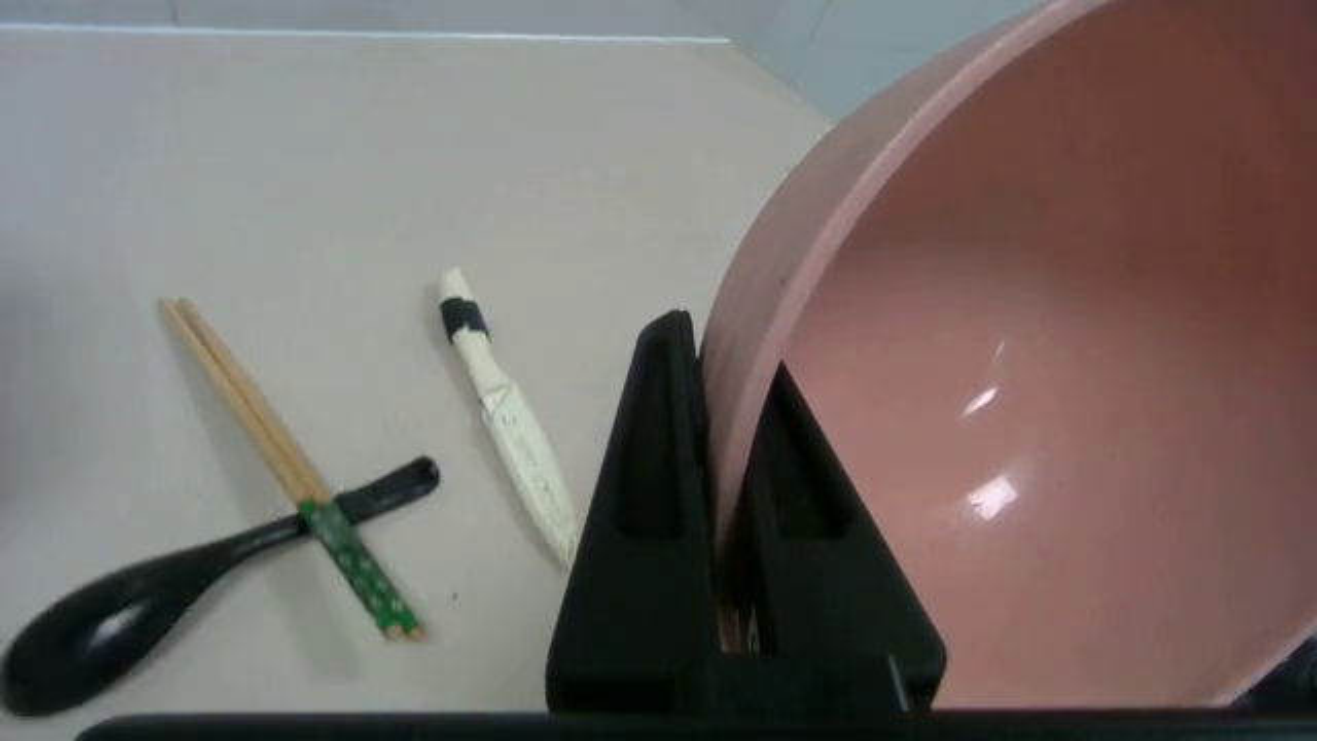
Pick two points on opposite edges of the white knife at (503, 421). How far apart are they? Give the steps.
Physical size ~ 2.8 cm
Edges: (486, 430), (532, 408)
Size in pixels = sqrt((532 - 486)**2 + (430 - 408)**2) = 51 px
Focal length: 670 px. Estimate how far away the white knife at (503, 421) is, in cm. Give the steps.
Depth = focal length * physical size / size in pixels = 670 * 2.8 / 51 = 36.8 cm
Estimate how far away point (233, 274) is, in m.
0.387
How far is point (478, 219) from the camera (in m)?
0.496
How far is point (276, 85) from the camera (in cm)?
54.1
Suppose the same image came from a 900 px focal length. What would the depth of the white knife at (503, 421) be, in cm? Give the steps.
Depth = focal length * physical size / size in pixels = 900 * 2.8 / 51 = 49.4 cm
